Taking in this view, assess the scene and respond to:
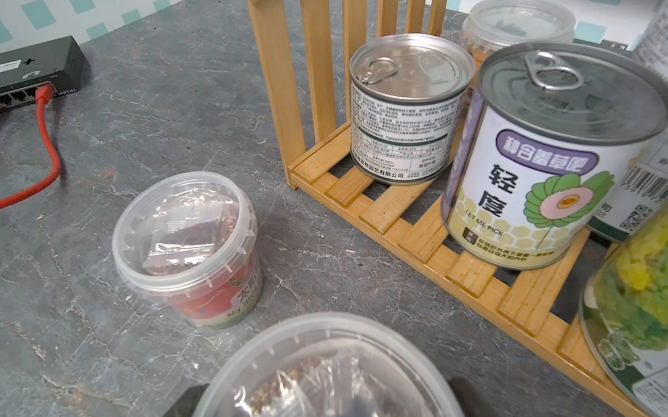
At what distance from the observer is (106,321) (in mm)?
201

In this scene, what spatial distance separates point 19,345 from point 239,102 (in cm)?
26.2

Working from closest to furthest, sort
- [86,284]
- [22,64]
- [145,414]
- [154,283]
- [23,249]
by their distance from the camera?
[154,283]
[145,414]
[86,284]
[23,249]
[22,64]

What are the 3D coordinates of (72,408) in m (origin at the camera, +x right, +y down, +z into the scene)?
(-0.143, 0.103, 0.170)

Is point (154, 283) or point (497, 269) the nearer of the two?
point (154, 283)

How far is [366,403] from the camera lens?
0.270 ft

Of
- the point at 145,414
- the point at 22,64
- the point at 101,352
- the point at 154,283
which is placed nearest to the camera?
the point at 154,283

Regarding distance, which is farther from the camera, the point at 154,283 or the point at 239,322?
the point at 239,322

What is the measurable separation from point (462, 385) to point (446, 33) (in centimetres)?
43.1

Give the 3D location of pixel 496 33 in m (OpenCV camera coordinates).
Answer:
(0.109, -0.109, 0.228)

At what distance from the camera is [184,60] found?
423 millimetres

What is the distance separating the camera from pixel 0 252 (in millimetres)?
241

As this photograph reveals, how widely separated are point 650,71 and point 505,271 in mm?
114

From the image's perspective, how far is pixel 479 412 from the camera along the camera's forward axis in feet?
0.249

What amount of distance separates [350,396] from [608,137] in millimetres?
134

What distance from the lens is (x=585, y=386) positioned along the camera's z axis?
16.0cm

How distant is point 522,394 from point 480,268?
63mm

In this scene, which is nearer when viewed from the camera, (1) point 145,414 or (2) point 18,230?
(1) point 145,414

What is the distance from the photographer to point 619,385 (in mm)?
149

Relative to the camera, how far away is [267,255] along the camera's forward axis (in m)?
0.227

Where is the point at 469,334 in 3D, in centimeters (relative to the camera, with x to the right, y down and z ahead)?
(7.8, 6.8, 18.7)

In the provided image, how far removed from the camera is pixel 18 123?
0.354 m

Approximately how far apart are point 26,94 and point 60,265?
26.2 cm
